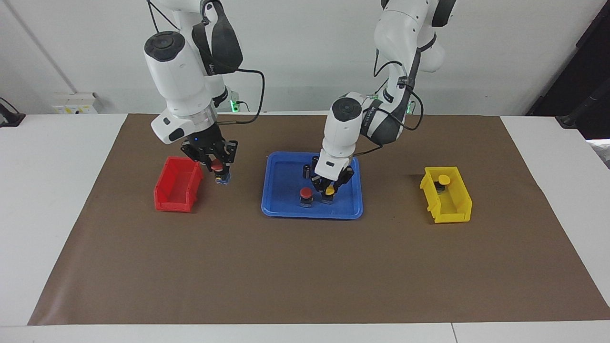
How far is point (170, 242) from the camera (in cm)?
90.5
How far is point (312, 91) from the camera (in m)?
1.935
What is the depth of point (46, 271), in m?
0.845
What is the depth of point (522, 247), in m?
0.922
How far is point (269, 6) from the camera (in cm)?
148.6
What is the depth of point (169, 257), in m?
0.879
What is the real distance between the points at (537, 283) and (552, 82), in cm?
167.0
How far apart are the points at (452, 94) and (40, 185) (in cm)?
223.9
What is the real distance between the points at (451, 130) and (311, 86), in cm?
98.2
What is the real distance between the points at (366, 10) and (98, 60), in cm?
152.7
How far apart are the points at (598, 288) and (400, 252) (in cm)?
57.3
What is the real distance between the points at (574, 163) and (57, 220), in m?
1.854
